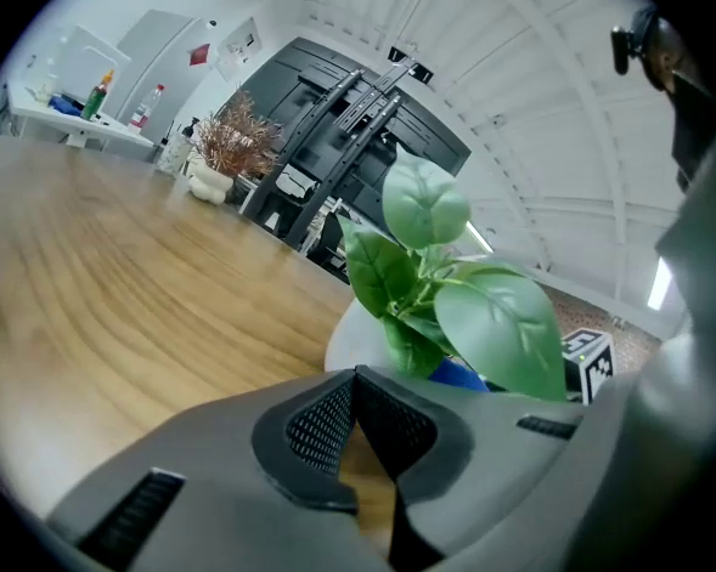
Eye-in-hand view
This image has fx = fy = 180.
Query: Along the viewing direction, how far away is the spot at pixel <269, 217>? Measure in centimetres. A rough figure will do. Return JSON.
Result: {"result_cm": 153}
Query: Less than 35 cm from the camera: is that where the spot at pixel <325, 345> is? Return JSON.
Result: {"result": true}
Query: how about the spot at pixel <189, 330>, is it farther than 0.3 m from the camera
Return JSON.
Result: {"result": false}
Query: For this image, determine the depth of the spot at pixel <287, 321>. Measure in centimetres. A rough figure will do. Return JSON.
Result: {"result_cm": 21}
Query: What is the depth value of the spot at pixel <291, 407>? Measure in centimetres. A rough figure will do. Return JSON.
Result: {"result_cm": 6}
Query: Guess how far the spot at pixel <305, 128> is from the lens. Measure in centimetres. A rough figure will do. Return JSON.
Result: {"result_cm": 54}
